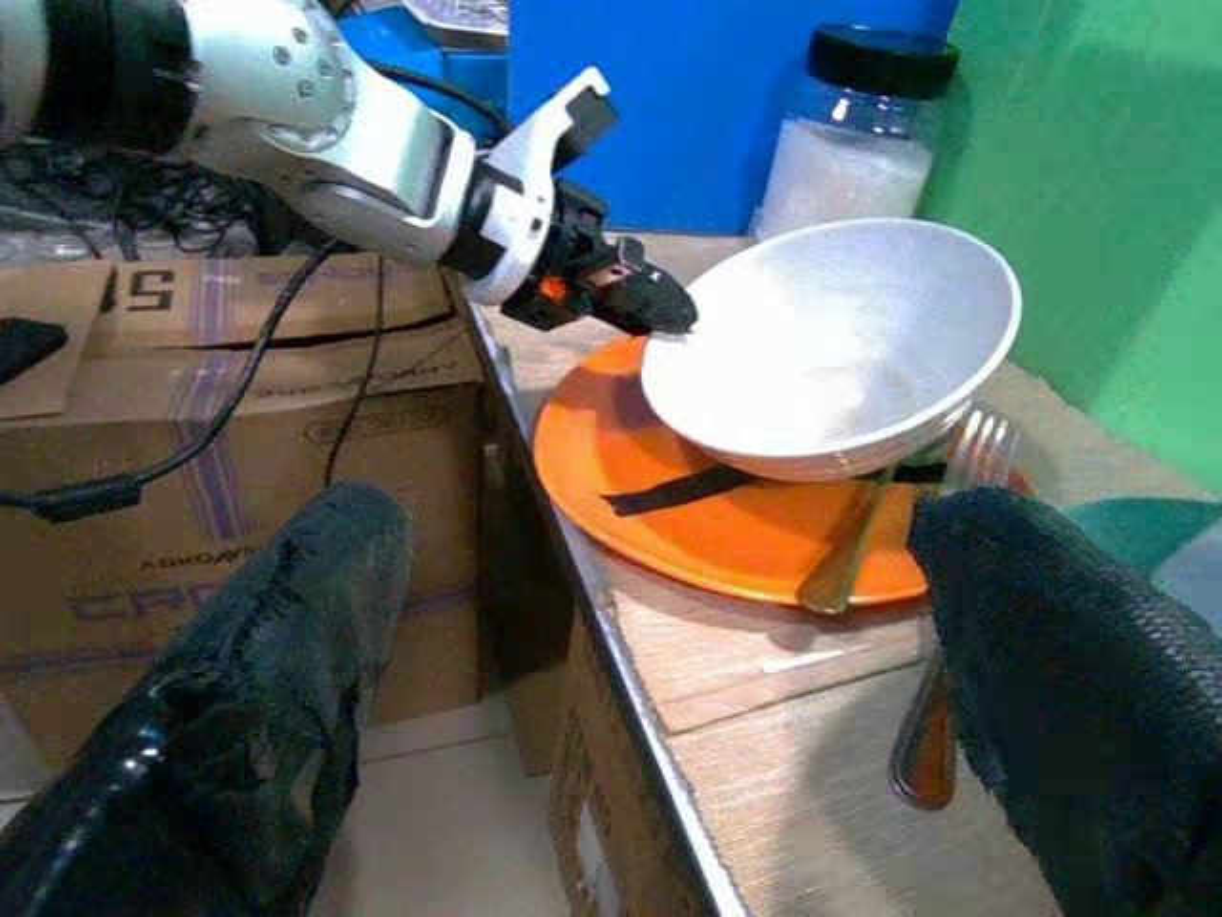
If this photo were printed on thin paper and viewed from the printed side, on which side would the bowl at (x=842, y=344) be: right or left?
right
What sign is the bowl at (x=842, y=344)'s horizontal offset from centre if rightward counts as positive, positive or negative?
positive
